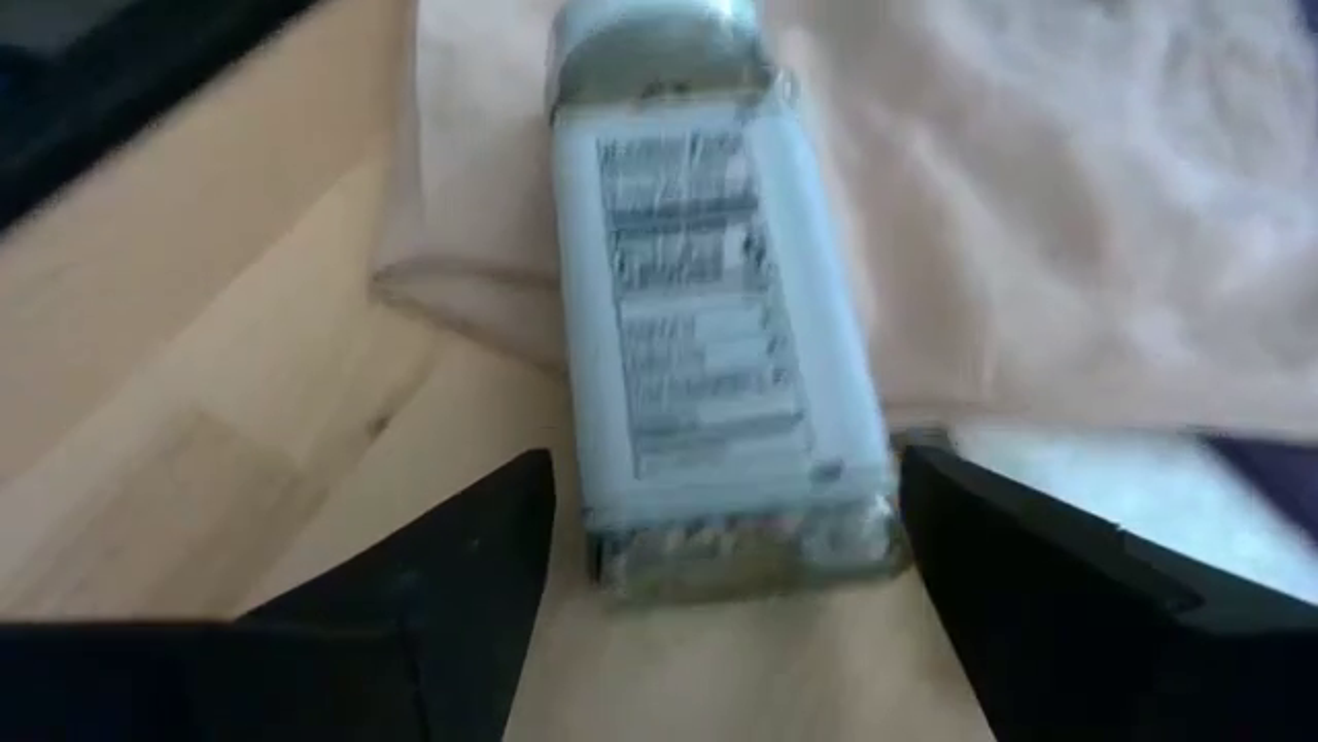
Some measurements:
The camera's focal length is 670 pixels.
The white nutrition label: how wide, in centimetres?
2.3 centimeters.
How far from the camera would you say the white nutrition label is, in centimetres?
8.9 centimeters.
